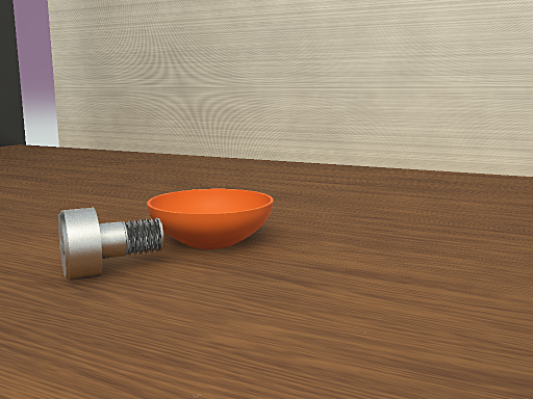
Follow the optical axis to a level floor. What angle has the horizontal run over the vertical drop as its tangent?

78 deg

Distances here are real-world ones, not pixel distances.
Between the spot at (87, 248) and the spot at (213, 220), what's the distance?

75 millimetres

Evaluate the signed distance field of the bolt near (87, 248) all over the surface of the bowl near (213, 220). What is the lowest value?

10 millimetres

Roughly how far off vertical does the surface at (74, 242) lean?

18 deg

